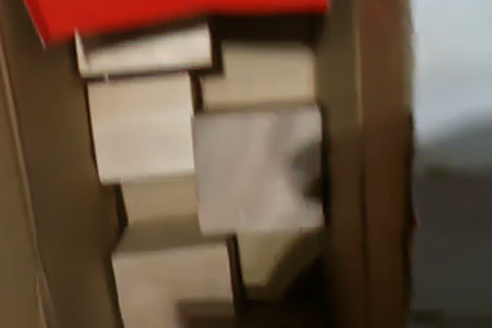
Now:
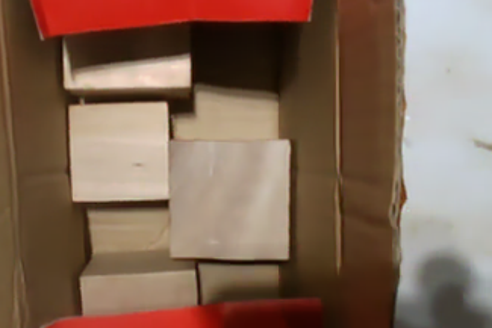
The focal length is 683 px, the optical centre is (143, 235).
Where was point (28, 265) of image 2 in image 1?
[52, 269]
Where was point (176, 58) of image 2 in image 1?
[193, 30]
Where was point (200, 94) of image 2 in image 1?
[228, 53]
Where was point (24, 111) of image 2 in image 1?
[35, 115]
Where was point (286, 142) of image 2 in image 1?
[316, 111]
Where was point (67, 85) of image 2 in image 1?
[82, 69]
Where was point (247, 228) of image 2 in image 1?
[278, 200]
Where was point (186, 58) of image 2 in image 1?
[204, 30]
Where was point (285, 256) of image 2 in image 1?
[320, 223]
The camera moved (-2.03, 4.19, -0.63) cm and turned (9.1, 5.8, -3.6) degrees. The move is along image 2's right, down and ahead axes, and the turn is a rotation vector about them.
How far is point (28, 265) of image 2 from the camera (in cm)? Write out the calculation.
Same point in image 1: (52, 269)
Lens distortion: small
With the camera's turn undone = (52, 269) rotated by (-9.1, -5.8, 3.6) degrees = (-28, 373)
Shift in y = 373 − 265 = 108 px
Pixels from centre = 373 − 235 = 138 px
Depth = (focal length × move down − pixels from centre × move ahead) ÷ shift = (683 × 4.19 − 138 × (-0.63)) ÷ 108 = (2861.77 − (-86.94)) ÷ 108 = 2948.71 ÷ 108 = 27.3 cm
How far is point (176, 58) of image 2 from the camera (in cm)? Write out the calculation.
Same point in image 1: (193, 30)
Lens distortion: small
With the camera's turn undone = (193, 30) rotated by (-9.1, -5.8, 3.6) degrees = (132, 145)
Shift in y = 145 − 58 = 87 px
Pixels from centre = 145 − 235 = -90 px
Depth = (focal length × move down − pixels from centre × move ahead) ÷ shift = (683 × 4.19 − (-90) × (-0.63)) ÷ 87 = (2861.77 − 56.7) ÷ 87 = 2805.07 ÷ 87 = 32.2 cm
